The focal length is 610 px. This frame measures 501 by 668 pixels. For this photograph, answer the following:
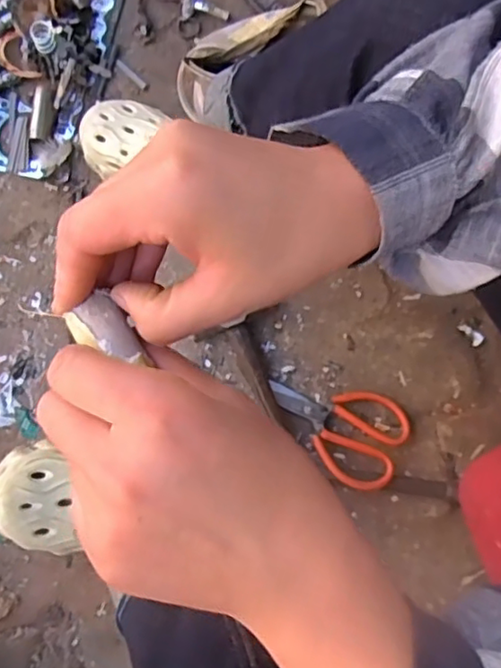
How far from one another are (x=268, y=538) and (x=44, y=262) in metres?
0.633

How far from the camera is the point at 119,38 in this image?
31.28 inches

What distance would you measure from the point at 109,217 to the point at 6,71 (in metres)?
0.679

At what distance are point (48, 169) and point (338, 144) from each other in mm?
610

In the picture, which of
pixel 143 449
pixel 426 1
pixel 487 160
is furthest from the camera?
pixel 426 1

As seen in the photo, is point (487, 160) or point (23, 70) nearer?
point (487, 160)

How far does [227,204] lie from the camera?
0.695 feet

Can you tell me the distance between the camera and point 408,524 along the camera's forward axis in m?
0.756

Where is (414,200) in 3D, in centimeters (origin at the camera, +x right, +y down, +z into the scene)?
(6.4, -5.3, 24.5)

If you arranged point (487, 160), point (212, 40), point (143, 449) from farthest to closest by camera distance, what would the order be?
point (212, 40), point (487, 160), point (143, 449)

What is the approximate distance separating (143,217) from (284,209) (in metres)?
0.051

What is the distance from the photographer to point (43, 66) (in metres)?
0.769

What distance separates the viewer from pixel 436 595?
2.407ft

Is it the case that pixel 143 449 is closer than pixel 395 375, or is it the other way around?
pixel 143 449

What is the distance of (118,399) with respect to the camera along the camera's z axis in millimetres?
210

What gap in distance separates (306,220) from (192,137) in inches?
2.04

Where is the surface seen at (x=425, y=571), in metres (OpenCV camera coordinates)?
(0.203, 0.276, 0.744)

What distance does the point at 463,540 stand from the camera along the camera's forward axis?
0.747m

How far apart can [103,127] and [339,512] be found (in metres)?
0.619

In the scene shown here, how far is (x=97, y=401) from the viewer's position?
0.215 metres

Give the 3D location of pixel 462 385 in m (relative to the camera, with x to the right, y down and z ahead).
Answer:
(0.262, 0.063, 0.780)

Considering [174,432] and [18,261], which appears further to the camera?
[18,261]

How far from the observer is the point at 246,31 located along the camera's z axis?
2.400ft
